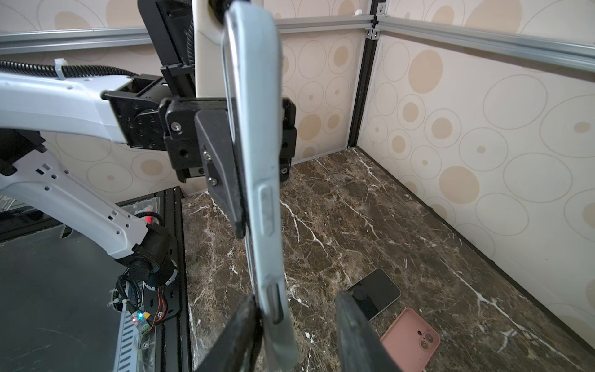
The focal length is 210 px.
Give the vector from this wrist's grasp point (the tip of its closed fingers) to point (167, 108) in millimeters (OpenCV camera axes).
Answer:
(-90, -100, 51)

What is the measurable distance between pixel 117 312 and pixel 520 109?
3.104 ft

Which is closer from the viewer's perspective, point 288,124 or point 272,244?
point 272,244

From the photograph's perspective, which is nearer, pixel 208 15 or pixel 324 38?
pixel 208 15

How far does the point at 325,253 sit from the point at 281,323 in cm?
47.9

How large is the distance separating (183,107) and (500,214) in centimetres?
70.5

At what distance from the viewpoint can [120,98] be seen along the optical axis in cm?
19.5

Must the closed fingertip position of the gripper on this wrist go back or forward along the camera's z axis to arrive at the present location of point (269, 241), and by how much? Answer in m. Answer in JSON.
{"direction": "back", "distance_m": 0.021}

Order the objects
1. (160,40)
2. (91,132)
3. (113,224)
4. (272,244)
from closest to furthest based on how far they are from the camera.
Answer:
(272,244) < (160,40) < (91,132) < (113,224)

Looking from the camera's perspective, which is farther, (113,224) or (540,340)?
(540,340)

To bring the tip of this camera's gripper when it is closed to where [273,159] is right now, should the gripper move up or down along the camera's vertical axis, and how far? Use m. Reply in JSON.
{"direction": "up", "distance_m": 0.058}

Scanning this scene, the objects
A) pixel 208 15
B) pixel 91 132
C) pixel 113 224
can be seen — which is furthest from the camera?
pixel 113 224

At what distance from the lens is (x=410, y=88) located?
0.649m

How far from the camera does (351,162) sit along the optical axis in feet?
2.702

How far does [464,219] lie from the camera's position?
601mm

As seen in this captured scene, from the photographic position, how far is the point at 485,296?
0.474m

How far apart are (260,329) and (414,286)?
1.708 feet

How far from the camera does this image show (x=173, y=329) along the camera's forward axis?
426mm

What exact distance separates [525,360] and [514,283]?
0.543 feet

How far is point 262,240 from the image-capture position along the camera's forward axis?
0.073 metres

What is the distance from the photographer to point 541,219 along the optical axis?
0.451m

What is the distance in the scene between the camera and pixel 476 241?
58.6 centimetres

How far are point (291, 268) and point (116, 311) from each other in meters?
0.388

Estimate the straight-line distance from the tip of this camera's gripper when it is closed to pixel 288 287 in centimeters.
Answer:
43.1

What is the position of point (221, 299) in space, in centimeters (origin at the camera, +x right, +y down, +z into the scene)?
(-17.1, 24.3, 46.7)

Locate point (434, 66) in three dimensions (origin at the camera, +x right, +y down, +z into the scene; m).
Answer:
(0.374, -0.300, 0.569)

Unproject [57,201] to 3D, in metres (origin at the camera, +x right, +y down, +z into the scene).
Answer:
(-0.351, 0.024, 0.304)
